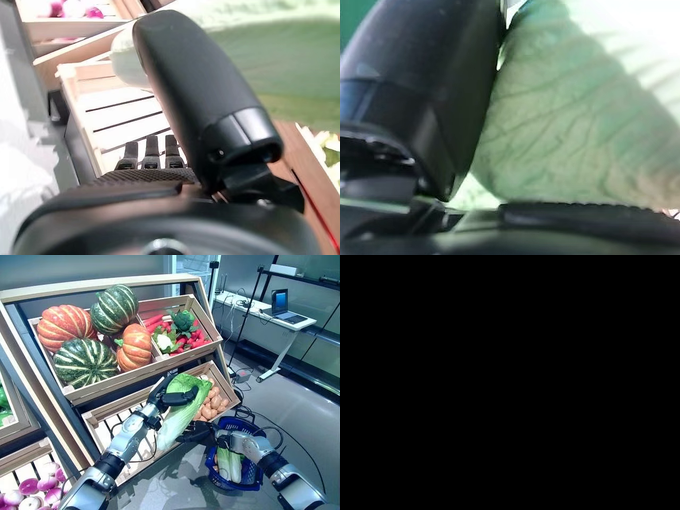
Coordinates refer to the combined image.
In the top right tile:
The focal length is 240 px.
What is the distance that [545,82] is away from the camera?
75mm

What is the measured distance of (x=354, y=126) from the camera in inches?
2.05

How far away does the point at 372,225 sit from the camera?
54 millimetres

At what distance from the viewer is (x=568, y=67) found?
0.075 m

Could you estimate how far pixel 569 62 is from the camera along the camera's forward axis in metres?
0.075

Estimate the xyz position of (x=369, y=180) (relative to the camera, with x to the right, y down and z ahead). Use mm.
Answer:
(-33, 13, 59)

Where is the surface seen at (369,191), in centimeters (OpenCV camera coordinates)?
(-3.2, 1.5, 5.7)

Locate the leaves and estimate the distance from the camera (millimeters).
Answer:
[618,86], 72 millimeters

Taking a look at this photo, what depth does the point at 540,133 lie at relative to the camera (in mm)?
75

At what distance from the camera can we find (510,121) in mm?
76

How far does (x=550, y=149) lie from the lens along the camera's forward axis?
0.242 feet
